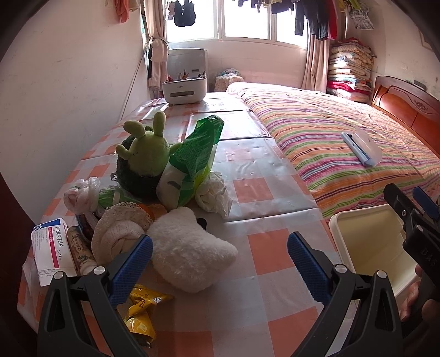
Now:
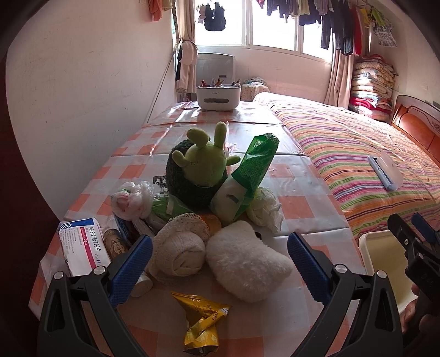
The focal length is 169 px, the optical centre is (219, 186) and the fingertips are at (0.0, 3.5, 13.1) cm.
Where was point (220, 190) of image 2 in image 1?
[162, 178]
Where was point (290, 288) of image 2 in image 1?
[241, 278]
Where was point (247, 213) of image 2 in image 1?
[195, 200]
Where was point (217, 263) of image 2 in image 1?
[152, 250]
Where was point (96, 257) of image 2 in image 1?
[58, 252]
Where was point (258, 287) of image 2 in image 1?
[191, 276]
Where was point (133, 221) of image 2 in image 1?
[85, 215]
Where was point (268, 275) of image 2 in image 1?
[201, 262]
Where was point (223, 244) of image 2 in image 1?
[157, 230]
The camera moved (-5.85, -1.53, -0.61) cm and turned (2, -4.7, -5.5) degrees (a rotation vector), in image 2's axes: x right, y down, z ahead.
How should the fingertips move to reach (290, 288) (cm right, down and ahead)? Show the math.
Match in image 1: (241, 278)
Lens distortion: too large to triangulate
Estimated depth ≈ 16.5 cm
Right of the camera ≈ 8.5 cm
Down from the camera ≈ 12.4 cm
From the fingertips = (right, down, depth) - fingertips = (8.5, 12.4, 16.5) - (0.0, 3.5, 13.1) = (8.5, 8.9, 3.4) cm
Between the fingers? no
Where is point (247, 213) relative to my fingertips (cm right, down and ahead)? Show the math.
Match in image 1: (195, 200)
Lens distortion: small
Corrected for the turn = (195, 200) rotated by (-2, 4.7, 5.5) degrees = (207, 204)
Parallax in x = 207 - 247 = -40 px
Pixels from centre = 207 - 219 = -12 px
Depth = (focal length × move right - pixels from centre × move ahead) / parallax = (169 × (-5.85) - (-12) × (-0.61)) / (-40) = (-988.65 - 7.32) / (-40) = -995.97 / (-40) = 24.9 cm
Right of the camera = (x - centre x) × depth / focal length = (247 - 219) × 24.9 / 169 = 4.1 cm
Down from the camera = (y - centre y) × depth / focal length = (213 - 186) × 24.9 / 169 = 4.0 cm
From the fingertips = (right, down, depth) - fingertips = (4.1, 4.0, 24.9) - (0.0, 3.5, 13.1) = (4.1, 0.5, 11.8) cm
Between the fingers? no
